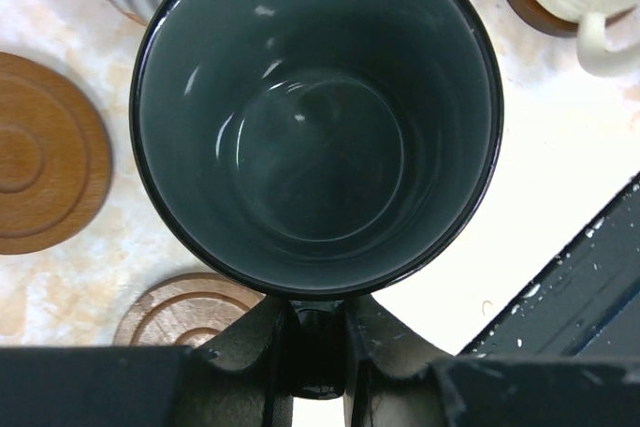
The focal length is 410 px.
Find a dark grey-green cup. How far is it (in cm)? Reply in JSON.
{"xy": [316, 105], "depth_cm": 14.1}
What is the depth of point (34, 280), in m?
0.241
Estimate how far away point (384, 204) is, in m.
0.146
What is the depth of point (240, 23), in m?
0.114
